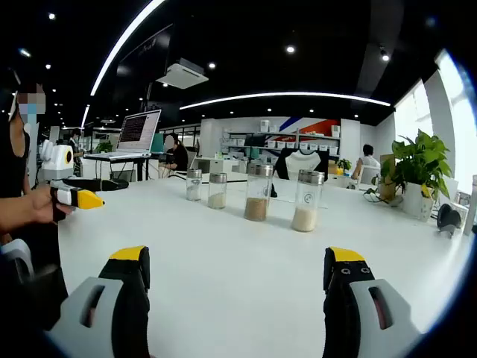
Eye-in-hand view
Question: Which side of the seasoning bottle near <258, 182>, left or right in the camera view, faces away from the laptop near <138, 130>?
Answer: Right

Question: Looking at this photo directly, which side of the picture is the laptop on, left or right?
Answer: Left

